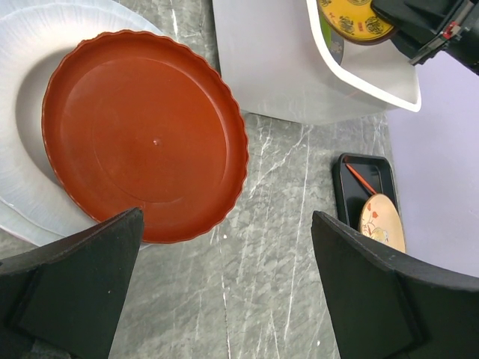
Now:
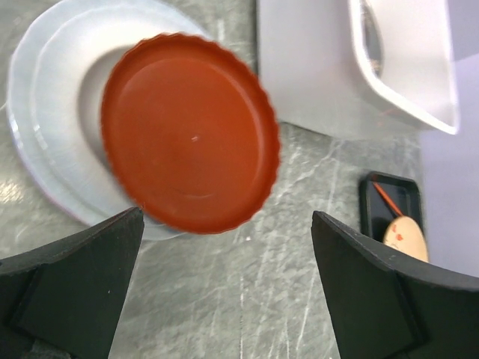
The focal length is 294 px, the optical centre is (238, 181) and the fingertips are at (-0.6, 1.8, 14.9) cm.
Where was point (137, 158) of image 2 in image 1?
[92, 171]
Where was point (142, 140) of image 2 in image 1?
[96, 150]
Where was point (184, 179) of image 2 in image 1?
[148, 187]
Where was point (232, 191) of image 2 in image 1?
[201, 193]
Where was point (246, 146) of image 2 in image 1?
[212, 144]
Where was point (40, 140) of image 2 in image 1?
out of view
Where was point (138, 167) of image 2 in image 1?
[95, 180]
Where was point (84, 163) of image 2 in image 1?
[31, 184]
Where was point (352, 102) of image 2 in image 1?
[317, 88]
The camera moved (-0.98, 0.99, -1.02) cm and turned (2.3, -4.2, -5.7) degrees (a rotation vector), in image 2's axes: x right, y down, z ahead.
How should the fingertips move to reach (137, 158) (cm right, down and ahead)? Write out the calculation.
In image 1: (92, 171)
Lens distortion: small
Corrected for the turn = (92, 171) rotated by (-2.3, 4.2, 5.7) degrees = (119, 170)
Shift in x = 119 - 137 = -18 px
Pixels from centre = 119 - 238 = -119 px
Depth = (focal length · move right - pixels from centre · move ahead) / shift = (294 · (-0.98) - (-119) · (-1.02)) / (-18) = (-288.12 - 121.38) / (-18) = -409.5 / (-18) = 22.8 cm
Right of the camera = (x - centre x) · depth / focal length = (137 - 238) · 22.8 / 294 = -7.8 cm
Down from the camera = (y - centre y) · depth / focal length = (158 - 181) · 22.8 / 294 = -1.8 cm
From the fingertips = (right, down, depth) - fingertips = (-7.8, -1.8, 22.8) - (-0.6, 1.8, 14.9) = (-7.2, -3.6, 7.9) cm
Between the fingers? no
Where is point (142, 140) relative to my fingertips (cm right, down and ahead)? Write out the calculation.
In image 1: (96, 150)
Lens distortion: small
Corrected for the turn = (96, 150) rotated by (-2.3, 4.2, 5.7) degrees = (125, 150)
Shift in x = 125 - 142 = -17 px
Pixels from centre = 125 - 238 = -113 px
Depth = (focal length · move right - pixels from centre · move ahead) / shift = (294 · (-0.98) - (-113) · (-1.02)) / (-17) = (-288.12 - 115.26) / (-17) = -403.38 / (-17) = 23.7 cm
Right of the camera = (x - centre x) · depth / focal length = (142 - 238) · 23.7 / 294 = -7.7 cm
Down from the camera = (y - centre y) · depth / focal length = (140 - 181) · 23.7 / 294 = -3.3 cm
From the fingertips = (right, down, depth) - fingertips = (-7.7, -3.3, 23.7) - (-0.6, 1.8, 14.9) = (-7.1, -5.1, 8.8) cm
Between the fingers? no
